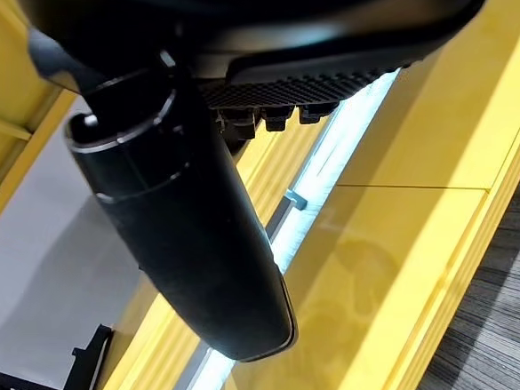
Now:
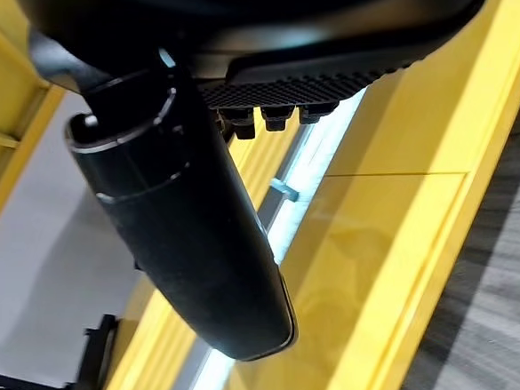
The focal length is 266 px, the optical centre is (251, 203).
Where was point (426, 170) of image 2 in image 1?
[445, 184]
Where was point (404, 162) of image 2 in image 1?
[420, 175]
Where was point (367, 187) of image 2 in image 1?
[380, 199]
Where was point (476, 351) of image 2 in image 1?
[486, 376]
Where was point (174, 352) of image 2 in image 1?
[176, 359]
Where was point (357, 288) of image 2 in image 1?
[367, 303]
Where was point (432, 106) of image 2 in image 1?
[451, 119]
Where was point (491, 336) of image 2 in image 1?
[503, 361]
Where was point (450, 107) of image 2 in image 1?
[471, 122]
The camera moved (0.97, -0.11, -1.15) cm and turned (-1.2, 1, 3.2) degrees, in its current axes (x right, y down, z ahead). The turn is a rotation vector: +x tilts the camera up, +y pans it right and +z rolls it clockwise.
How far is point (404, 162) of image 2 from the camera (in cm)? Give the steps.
In image 1: (420, 175)
Lens distortion: small
Corrected for the turn = (420, 175) rotated by (1.2, -1, -3.2) degrees = (412, 160)
Parallax in x = 412 - 404 = 8 px, too small to triangulate
Estimated depth ≈ 54.8 cm
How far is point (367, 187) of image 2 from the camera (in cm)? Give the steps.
In image 1: (380, 199)
Lens distortion: small
Corrected for the turn = (380, 199) rotated by (1.2, -1, -3.2) degrees = (374, 186)
Parallax in x = 374 - 367 = 7 px, too small to triangulate
Estimated depth ≈ 61.0 cm
